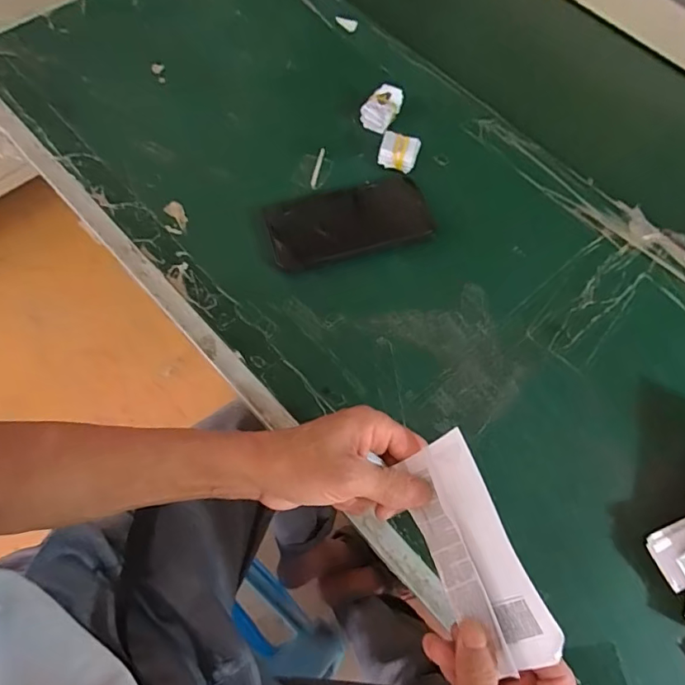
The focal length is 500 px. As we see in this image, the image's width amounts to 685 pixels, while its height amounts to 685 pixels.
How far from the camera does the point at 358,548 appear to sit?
96.9 centimetres

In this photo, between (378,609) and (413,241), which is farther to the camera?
(378,609)

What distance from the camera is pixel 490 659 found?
276mm

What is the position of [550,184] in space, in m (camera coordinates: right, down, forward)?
(0.220, -0.164, 0.538)

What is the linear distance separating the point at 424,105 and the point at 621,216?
245 mm

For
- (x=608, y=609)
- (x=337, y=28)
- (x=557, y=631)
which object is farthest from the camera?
(x=337, y=28)

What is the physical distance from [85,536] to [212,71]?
1.694ft

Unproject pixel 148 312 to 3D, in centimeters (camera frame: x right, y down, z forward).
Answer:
(-44.6, -6.4, 118.5)

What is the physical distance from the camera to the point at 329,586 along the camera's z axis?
3.030 feet

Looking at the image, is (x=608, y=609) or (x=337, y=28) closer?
(x=608, y=609)

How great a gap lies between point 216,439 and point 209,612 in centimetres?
21.9

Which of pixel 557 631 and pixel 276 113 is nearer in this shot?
pixel 557 631

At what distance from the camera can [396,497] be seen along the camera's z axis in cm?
32.3

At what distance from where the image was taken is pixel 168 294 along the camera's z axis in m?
0.472

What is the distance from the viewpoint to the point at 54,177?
52.6 centimetres

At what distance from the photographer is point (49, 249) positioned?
132.6 cm

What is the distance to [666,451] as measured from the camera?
40.3cm

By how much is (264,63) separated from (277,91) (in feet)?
0.125

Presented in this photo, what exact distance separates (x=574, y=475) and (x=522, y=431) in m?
0.054

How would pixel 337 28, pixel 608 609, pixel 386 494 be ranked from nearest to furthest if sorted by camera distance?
pixel 386 494, pixel 608 609, pixel 337 28

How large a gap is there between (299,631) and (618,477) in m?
0.584

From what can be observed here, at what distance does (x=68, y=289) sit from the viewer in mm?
1259

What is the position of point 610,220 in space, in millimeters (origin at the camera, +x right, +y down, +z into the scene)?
(273, -122, 514)
